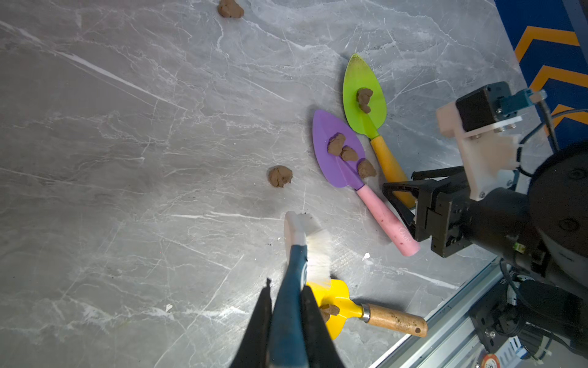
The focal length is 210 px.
the surface at <473, 94> depth from viewpoint	0.178 m.
the surface at <164, 63> depth from viewpoint	0.240 m.
the surface at <499, 142> depth from viewpoint	0.178 m.
the surface at <370, 251> depth from viewpoint	0.290 m.
the surface at <309, 331> depth from viewpoint	0.065 m.
the surface at <476, 155> depth from viewpoint	0.189 m.
